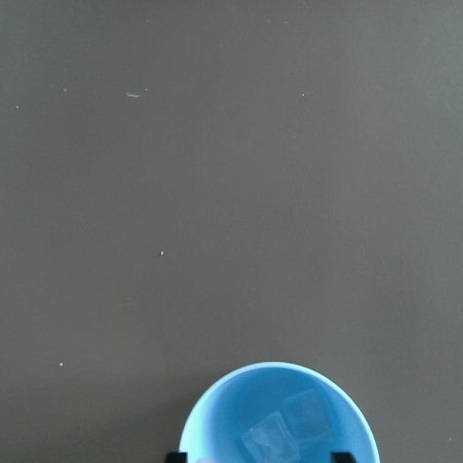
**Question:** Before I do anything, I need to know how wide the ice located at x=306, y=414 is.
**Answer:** 2.3cm.

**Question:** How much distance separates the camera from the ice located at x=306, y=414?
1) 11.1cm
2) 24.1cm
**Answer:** 2) 24.1cm

